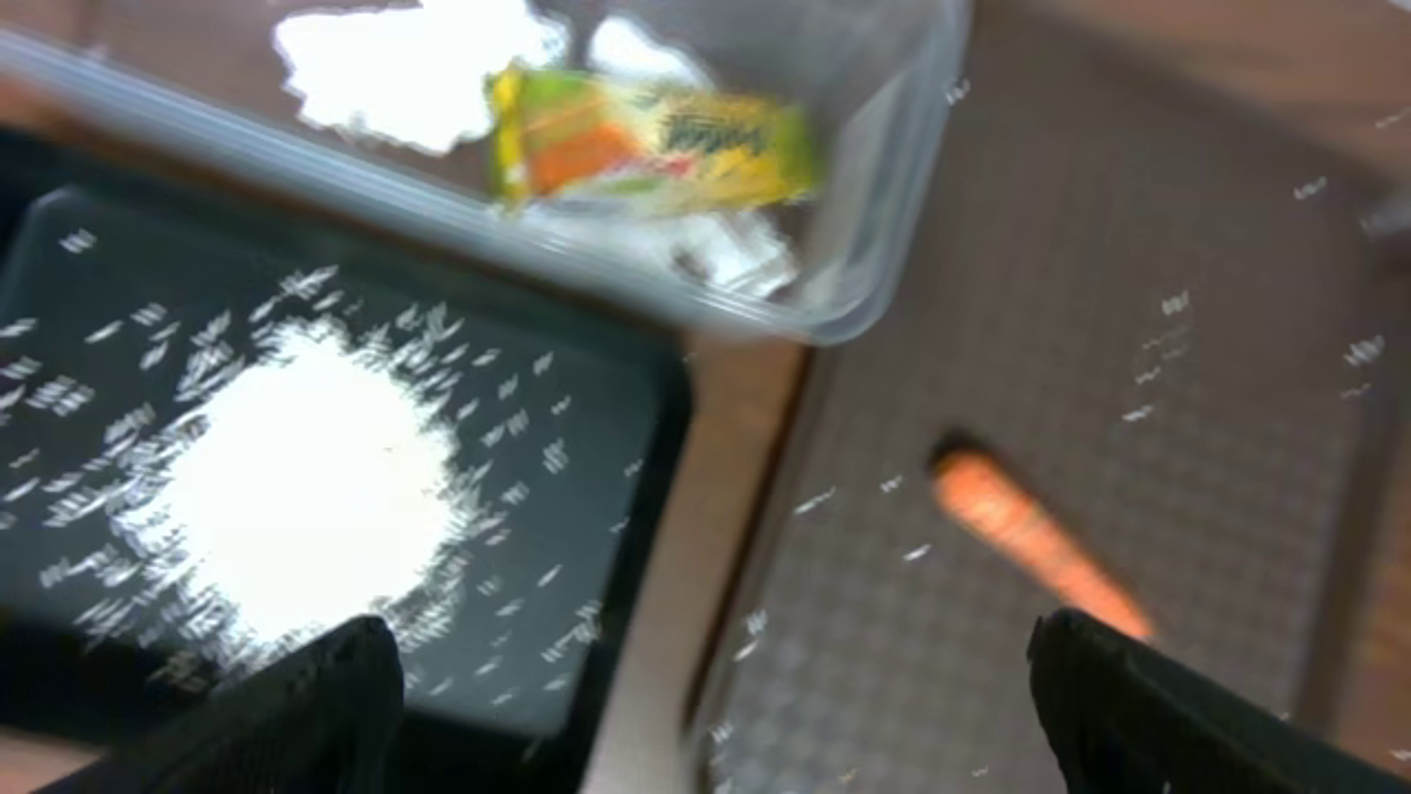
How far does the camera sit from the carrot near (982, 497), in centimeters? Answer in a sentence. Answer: The depth of the carrot near (982, 497) is 31.6 centimeters.
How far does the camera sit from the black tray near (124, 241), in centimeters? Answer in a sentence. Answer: The depth of the black tray near (124, 241) is 27.1 centimeters.
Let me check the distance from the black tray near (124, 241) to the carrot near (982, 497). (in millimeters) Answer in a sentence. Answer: The distance from the black tray near (124, 241) to the carrot near (982, 497) is 362 millimeters.
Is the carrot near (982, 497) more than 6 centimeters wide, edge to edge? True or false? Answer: false
